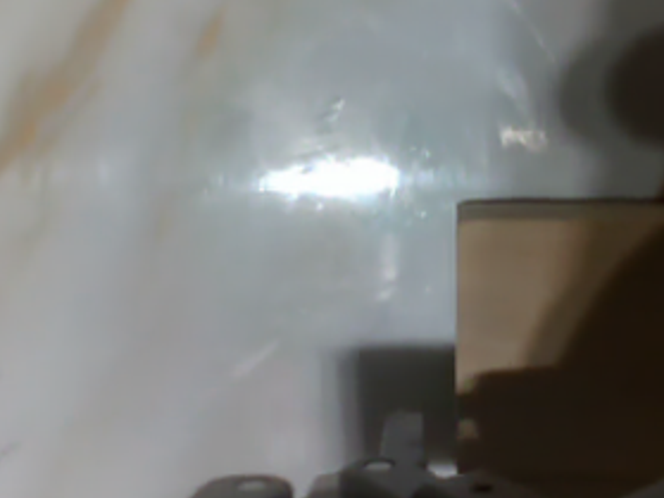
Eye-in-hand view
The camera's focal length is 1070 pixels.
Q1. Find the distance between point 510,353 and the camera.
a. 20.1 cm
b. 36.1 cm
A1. a. 20.1 cm

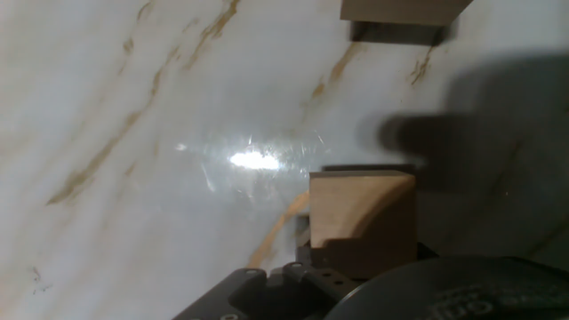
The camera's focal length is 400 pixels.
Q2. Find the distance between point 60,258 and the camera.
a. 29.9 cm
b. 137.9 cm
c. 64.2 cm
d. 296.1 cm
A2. a. 29.9 cm

